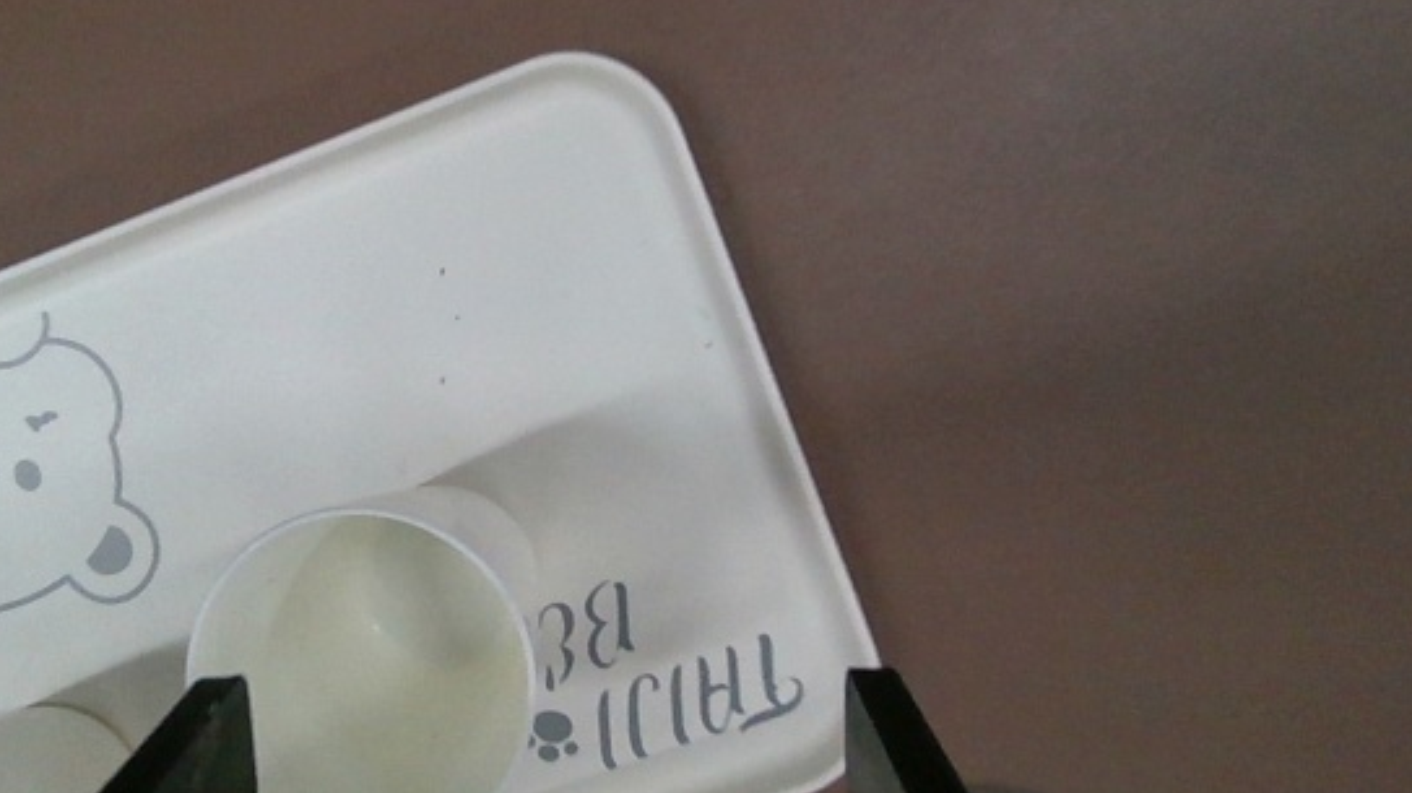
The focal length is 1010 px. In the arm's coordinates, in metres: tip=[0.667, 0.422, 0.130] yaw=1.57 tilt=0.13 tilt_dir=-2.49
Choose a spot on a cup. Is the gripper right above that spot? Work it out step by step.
Cup: at (362, 672)
Where the gripper would land: (613, 524)
Error right in the picture ≈ -0.070 m
Error up in the picture ≈ -0.039 m
Picture right, in the arm's axes = (cos(yaw), sin(yaw)) = (cos(1.57), sin(1.57)) = (0.001, 1.000)
Picture up, in the arm's axes = (-sin(yaw), cos(yaw)) = (-1.000, 0.001)
Move = error right · picture right + error up · picture up = -0.070 · (0.001, 1.000) + (-0.039) · (-1.000, 0.001) = (0.039, -0.070) m
New position = tip + move = (0.667, 0.422) + (0.039, -0.070) = (0.706, 0.352) m
Length of the move = √(0.039² + (-0.070)²) = 0.080 m
Lined up (within 0.02 m)? 0.080 ≥ 0.02, so no
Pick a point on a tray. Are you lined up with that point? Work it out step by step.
Tray: at (430, 295)
Where the gripper would land: (613, 524)
Error right in the picture ≈ -0.053 m
Error up in the picture ≈ 0.067 m
Picture right, in the arm's axes = (cos(yaw), sin(yaw)) = (cos(1.57), sin(1.57)) = (0.001, 1.000)
Picture up, in the arm's axes = (-sin(yaw), cos(yaw)) = (-1.000, 0.001)
Move = error right · picture right + error up · picture up = -0.053 · (0.001, 1.000) + 0.067 · (-1.000, 0.001) = (-0.067, -0.053) m
New position = tip + move = (0.667, 0.422) + (-0.067, -0.053) = (0.600, 0.369) m
Length of the move = √((-0.067)² + (-0.053)²) = 0.085 m
Lined up (within 0.02 m)? 0.085 ≥ 0.02, so no
